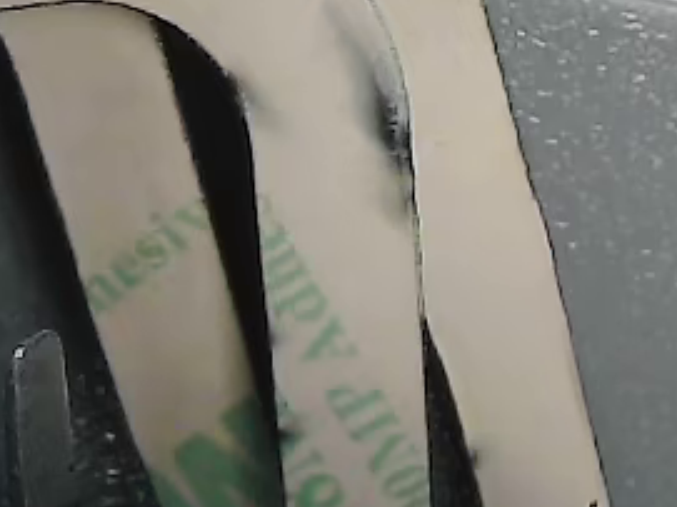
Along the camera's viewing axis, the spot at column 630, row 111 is 5.4 in out.
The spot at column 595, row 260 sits 5.6 in from the camera.
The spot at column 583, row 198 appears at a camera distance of 5.5 in.
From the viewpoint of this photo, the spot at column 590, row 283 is 5.6 in away.
